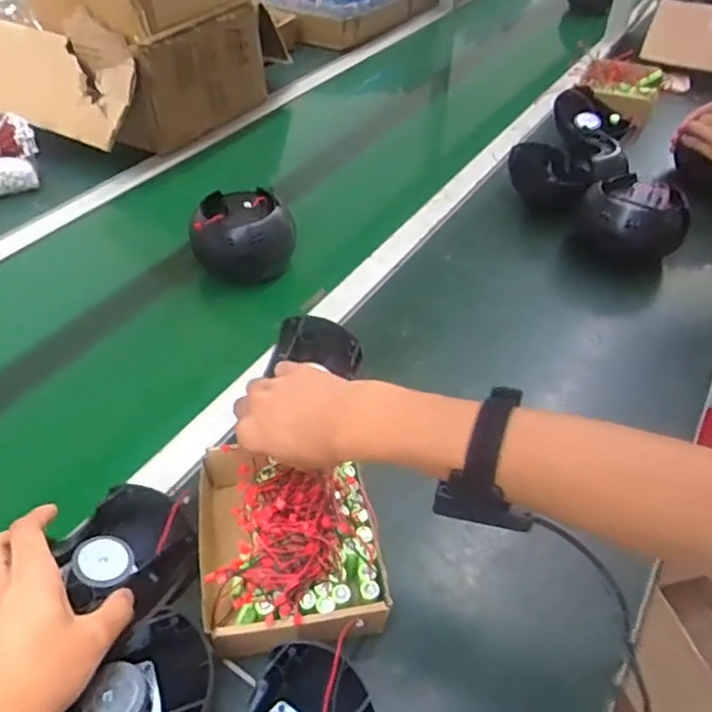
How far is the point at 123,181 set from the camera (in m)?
0.96

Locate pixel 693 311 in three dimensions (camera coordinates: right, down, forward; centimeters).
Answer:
(41.8, -5.5, 76.7)

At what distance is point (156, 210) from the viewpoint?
1047 millimetres

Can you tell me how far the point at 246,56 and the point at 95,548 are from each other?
92.9cm

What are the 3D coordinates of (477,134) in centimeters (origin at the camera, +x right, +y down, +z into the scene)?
(35.6, -64.8, 179.7)

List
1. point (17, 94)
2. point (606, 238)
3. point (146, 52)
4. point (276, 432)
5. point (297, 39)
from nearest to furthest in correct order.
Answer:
point (276, 432) → point (606, 238) → point (146, 52) → point (17, 94) → point (297, 39)

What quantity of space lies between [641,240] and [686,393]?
0.23 meters

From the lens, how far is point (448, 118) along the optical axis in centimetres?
180.0

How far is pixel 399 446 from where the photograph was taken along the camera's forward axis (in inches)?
15.89

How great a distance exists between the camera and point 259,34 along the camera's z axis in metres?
1.13

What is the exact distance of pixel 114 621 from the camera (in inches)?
15.83

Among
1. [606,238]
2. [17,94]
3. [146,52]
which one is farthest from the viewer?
[17,94]

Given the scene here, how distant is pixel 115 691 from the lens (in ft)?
1.34

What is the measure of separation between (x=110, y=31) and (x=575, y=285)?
2.537ft

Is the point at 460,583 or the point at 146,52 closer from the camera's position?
the point at 460,583

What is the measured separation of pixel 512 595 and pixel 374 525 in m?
0.14

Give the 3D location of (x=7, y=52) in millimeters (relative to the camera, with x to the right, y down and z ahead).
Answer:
(-574, -500, 1001)

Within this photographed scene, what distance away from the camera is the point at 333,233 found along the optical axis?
189.6 centimetres

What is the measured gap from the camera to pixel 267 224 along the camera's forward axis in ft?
2.46

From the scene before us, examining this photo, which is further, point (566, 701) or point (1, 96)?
point (1, 96)

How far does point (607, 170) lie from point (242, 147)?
2.098 ft

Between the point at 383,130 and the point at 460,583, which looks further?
the point at 383,130

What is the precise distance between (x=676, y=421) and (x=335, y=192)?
1370mm
